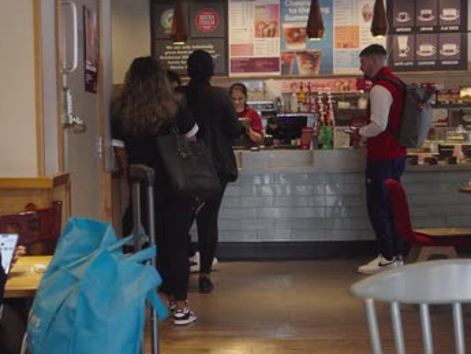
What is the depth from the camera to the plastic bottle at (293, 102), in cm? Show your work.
Edge pixels: (293, 92), (294, 112)
Real size across the view ≈ 23.6 cm
Apparent size = √((294 - 293)² + (112 - 92)²) = 20 px
Focal length ≈ 850 px
Distance = focal length · real size / apparent size = 850 · 23.6 / 20 = 1003.0 cm
